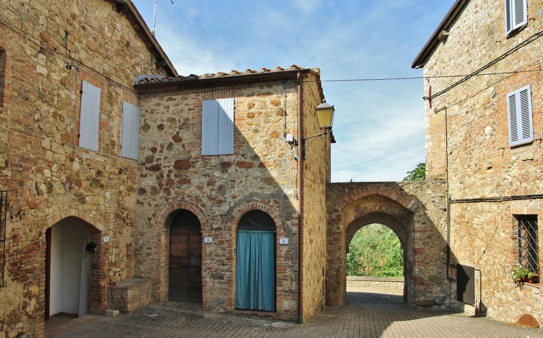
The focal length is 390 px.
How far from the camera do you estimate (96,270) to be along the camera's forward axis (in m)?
9.09

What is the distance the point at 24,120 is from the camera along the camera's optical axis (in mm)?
7195

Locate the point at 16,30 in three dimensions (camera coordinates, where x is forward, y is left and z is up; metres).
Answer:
(6.99, 4.62, 2.50)

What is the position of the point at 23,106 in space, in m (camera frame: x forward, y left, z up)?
(7.19, 4.61, 1.17)

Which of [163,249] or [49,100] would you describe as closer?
[49,100]

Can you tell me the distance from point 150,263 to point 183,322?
6.82 feet

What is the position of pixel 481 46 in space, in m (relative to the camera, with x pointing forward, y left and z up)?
(10.45, -5.67, 3.30)

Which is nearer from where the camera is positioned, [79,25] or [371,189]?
[79,25]

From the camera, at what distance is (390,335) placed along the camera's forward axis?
336 inches

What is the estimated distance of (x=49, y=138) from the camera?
773cm

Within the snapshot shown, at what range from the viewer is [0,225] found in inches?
260

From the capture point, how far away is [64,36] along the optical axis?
8211mm

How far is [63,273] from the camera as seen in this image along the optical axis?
9.66 metres

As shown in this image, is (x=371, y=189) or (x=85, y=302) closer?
(x=85, y=302)

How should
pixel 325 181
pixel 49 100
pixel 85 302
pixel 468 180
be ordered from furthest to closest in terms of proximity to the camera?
pixel 325 181 > pixel 468 180 > pixel 85 302 > pixel 49 100

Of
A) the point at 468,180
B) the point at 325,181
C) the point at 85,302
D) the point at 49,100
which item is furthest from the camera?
the point at 325,181

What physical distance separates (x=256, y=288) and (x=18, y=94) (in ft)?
21.5

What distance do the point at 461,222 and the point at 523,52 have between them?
4996 mm

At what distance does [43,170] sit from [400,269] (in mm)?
20495

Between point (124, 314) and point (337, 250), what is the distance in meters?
6.84

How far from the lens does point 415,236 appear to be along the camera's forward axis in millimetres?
12344

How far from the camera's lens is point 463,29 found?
11.4 m

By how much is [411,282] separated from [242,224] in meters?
6.51
